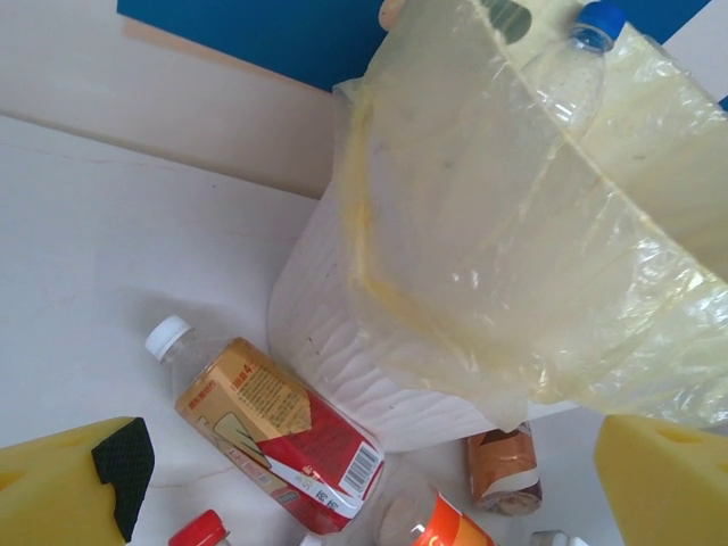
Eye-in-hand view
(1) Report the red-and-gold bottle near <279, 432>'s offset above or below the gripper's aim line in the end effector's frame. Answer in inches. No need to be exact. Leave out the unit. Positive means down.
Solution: 6
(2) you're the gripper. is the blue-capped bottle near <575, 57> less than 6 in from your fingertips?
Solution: no
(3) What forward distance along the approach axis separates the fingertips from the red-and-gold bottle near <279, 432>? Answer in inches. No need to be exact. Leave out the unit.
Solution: 6
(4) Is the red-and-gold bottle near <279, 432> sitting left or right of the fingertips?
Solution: left
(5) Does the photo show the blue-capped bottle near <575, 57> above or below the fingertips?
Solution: above
